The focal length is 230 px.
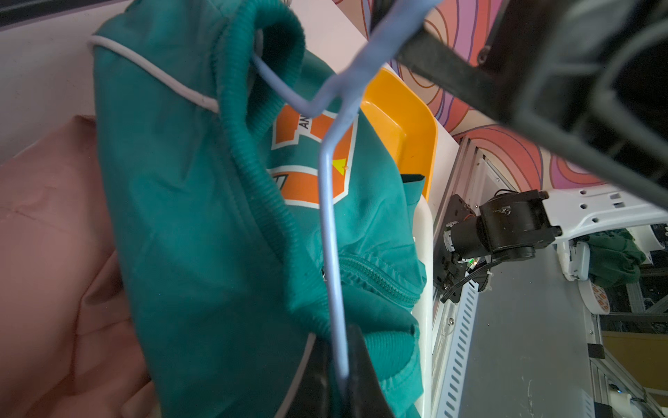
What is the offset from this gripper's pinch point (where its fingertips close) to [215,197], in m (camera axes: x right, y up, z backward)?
(-0.058, 0.054, -0.017)

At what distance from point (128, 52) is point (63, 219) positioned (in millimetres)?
87

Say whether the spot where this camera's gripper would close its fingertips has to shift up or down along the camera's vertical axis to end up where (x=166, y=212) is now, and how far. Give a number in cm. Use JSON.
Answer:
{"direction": "up", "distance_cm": 4.7}

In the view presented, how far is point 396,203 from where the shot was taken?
16.3 centimetres

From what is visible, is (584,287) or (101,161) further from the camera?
(584,287)

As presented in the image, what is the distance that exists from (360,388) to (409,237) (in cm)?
12.7

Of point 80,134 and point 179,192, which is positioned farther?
point 80,134

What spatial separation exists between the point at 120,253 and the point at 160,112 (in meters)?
0.069

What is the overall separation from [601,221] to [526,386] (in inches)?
12.13

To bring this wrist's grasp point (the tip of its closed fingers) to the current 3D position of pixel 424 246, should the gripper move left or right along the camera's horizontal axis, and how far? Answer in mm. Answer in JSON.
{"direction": "right", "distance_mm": 96}

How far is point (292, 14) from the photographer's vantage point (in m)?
0.101

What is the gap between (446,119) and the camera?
24.01 inches

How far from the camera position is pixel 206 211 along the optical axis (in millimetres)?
113

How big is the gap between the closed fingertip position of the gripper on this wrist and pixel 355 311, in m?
0.028

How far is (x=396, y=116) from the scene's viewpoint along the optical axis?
0.458 metres

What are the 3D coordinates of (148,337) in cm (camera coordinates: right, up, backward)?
(-9.2, -6.0, -11.4)

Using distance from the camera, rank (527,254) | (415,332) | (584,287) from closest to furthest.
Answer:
(415,332) < (527,254) < (584,287)

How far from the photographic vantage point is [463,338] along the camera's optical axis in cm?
37.8

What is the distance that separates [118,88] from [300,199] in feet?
0.356

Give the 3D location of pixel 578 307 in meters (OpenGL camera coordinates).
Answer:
(0.620, -0.243, -0.595)

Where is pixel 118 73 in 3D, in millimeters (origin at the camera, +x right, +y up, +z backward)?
(-115, 65, -123)

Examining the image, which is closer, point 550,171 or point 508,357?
point 508,357

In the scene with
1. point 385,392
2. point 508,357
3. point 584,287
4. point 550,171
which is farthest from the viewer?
point 584,287

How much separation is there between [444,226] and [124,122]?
1.467 feet

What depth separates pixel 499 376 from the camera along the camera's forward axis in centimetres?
38.8

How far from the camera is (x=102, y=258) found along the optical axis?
13.0 centimetres

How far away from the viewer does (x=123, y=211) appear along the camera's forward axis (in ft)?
0.367
